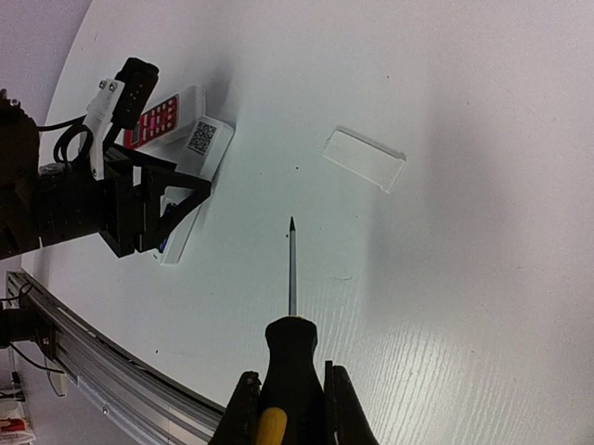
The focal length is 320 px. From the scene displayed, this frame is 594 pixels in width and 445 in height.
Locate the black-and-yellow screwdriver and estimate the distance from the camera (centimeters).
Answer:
(291, 352), 9.0 centimeters

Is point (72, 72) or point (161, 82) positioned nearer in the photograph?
point (161, 82)

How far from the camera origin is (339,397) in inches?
2.93

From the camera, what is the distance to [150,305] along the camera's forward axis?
322mm

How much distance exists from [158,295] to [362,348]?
0.219 m

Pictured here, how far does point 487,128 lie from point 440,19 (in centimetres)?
10.8

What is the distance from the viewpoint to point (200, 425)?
266 millimetres

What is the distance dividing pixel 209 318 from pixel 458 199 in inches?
9.22

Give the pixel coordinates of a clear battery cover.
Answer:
(365, 157)

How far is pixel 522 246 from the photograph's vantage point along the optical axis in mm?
176

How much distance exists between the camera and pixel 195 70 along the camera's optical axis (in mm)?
330

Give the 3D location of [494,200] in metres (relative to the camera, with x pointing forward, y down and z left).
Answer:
(0.188, -0.015, -0.139)

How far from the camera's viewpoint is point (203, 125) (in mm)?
283

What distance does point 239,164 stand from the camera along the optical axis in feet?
0.931

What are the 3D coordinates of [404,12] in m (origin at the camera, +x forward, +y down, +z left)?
(0.226, -0.185, -0.100)

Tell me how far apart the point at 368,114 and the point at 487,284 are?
153mm

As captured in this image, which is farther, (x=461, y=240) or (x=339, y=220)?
(x=339, y=220)

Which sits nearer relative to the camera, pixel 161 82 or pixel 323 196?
pixel 323 196

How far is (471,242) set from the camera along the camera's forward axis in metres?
0.192
